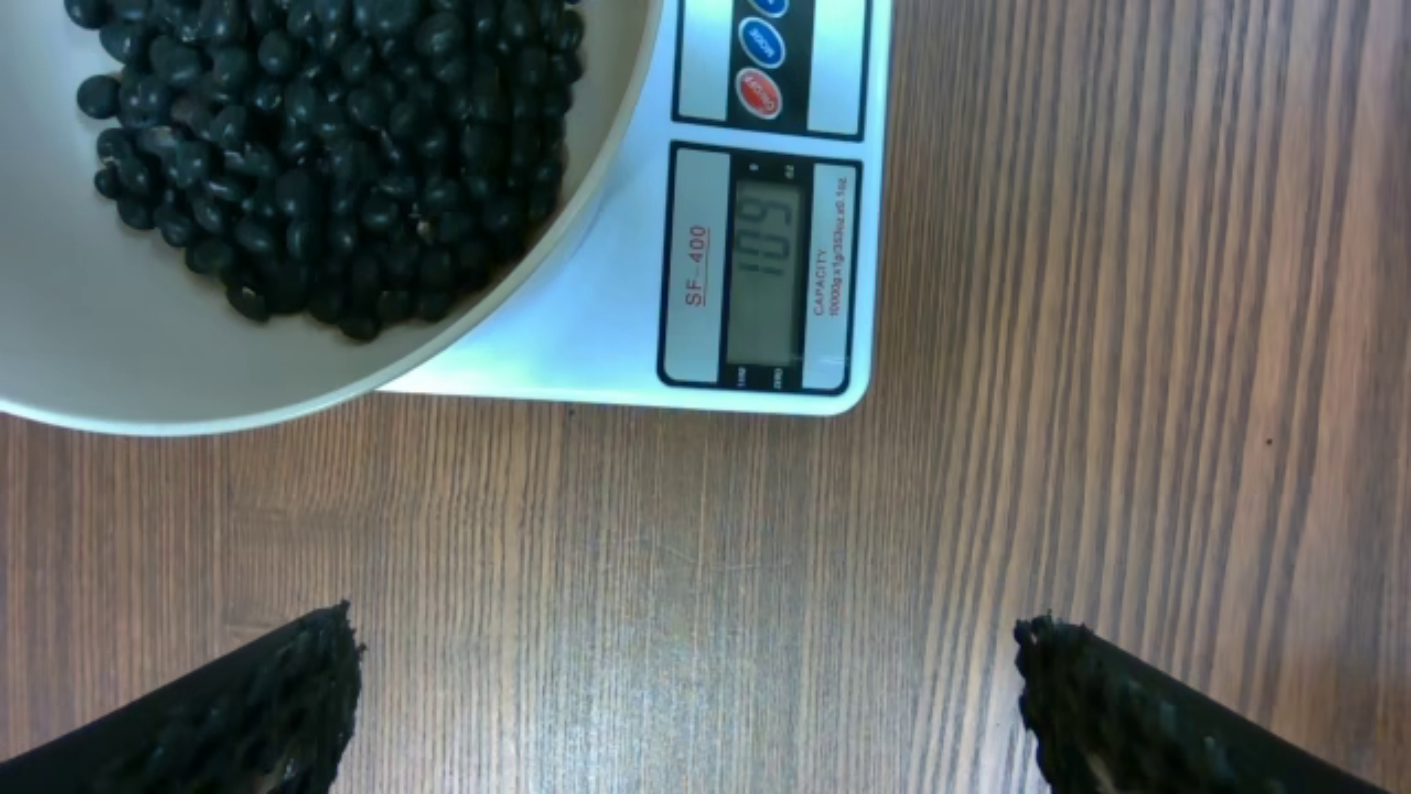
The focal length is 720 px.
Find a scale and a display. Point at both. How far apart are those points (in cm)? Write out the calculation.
Scale: pixel (702, 312), depth ≈ 20.0 cm
Display: pixel (761, 338), depth ≈ 20.3 cm
Difference in the image plane ≈ 1.8 cm
Depth difference = 20.3 - 20.0 = 0.3 cm
Distance = sqrt(difference in the image plane^2 + depth difference^2) = sqrt(1.8^2 + 0.3^2) = 1.8 cm
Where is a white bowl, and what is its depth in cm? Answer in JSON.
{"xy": [135, 360], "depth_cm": 14.4}
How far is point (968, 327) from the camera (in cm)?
22.3
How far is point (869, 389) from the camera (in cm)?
22.2
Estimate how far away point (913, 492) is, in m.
0.224
